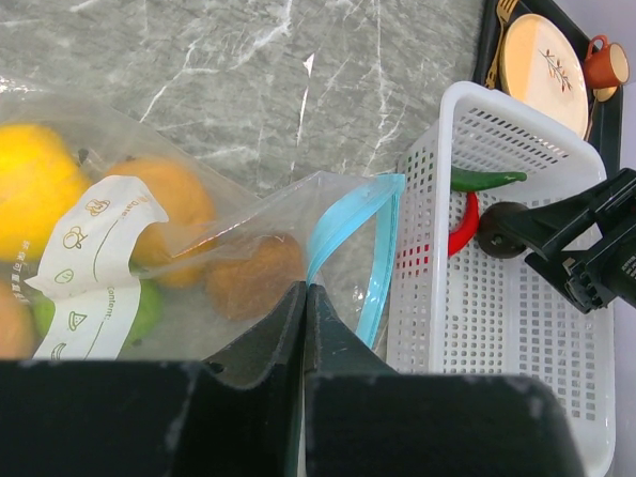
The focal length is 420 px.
Depth of the spot at <105, 279> from the viewer? 23 centimetres
the depth at the spot at <245, 62>? 37 centimetres
What is the depth value of the spot at <243, 350>? 9 centimetres
How far from the camera would you say the spot at <229, 165> is? 35 centimetres
Looking at this photo, what's the depth of the spot at <573, 417>? 44 centimetres
Is the spot at <315, 120> or is the spot at <182, 347> the farther one from the camera? the spot at <315, 120>
Please determine how far apart the spot at <182, 347> and the spot at <245, 62> are. 25 centimetres
